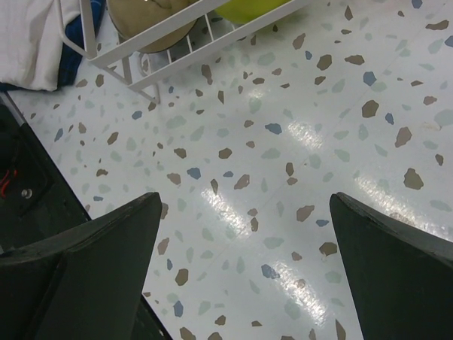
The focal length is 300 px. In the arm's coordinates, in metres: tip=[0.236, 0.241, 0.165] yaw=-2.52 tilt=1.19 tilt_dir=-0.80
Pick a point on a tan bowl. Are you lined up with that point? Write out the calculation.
Tan bowl: pixel (139, 3)
Spot straight below the gripper: (299, 224)
Gap right in the picture: about -0.127 m
Gap up in the picture: about 0.209 m
Picture right, in the arm's axes = (cos(yaw), sin(yaw)) = (cos(-2.52), sin(-2.52)) = (-0.813, -0.582)
Picture up, in the arm's axes = (-sin(yaw), cos(yaw)) = (0.582, -0.813)
Move = gap right * picture right + gap up * picture up = -0.127 * (-0.813, -0.582) + 0.209 * (0.582, -0.813) = (0.225, -0.096) m
Target = tip + move = (0.236, 0.241) + (0.225, -0.096) = (0.461, 0.145) m
Distance to move = sqrt(0.225^2 + (-0.096)^2) = 0.245 m
Lined up (within 0.02 m)? 0.245 >= 0.02, so no
